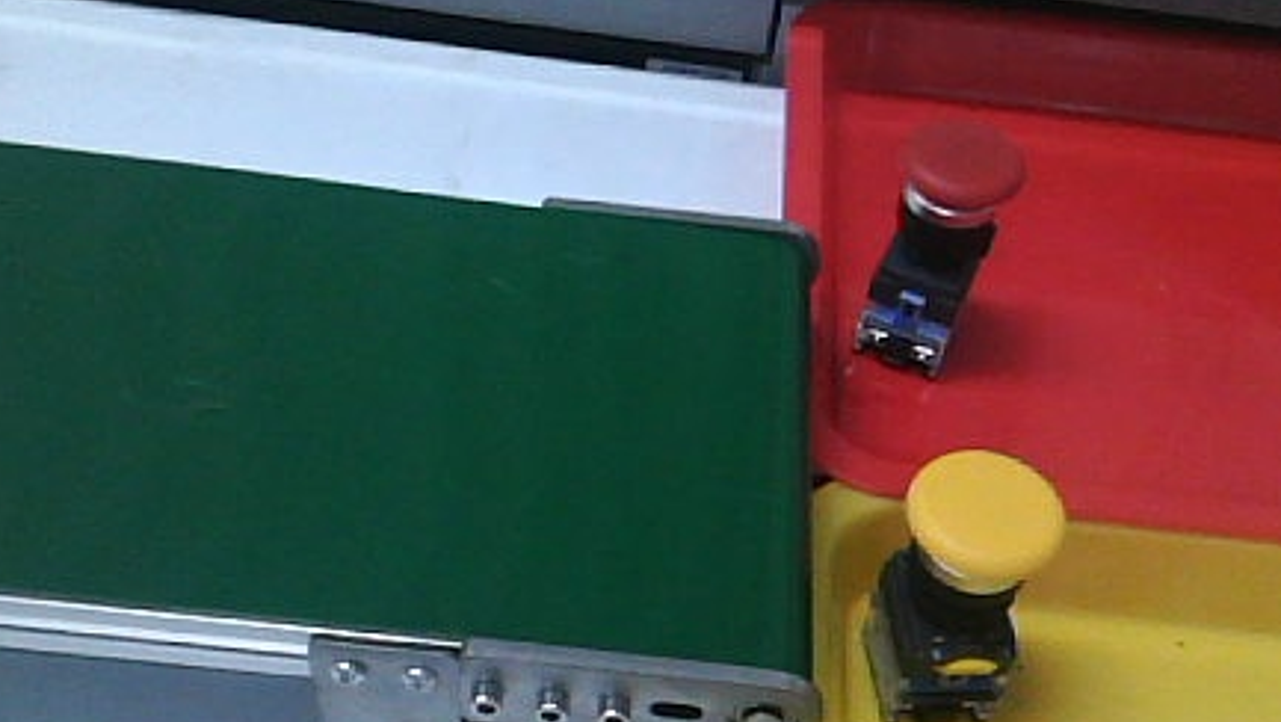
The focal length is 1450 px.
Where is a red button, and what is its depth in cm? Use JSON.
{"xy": [962, 164], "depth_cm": 43.2}
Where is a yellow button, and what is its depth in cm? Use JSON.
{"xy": [980, 510], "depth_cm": 34.7}
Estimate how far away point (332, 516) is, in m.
0.338
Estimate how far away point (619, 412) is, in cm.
36.8
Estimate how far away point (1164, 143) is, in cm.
57.7
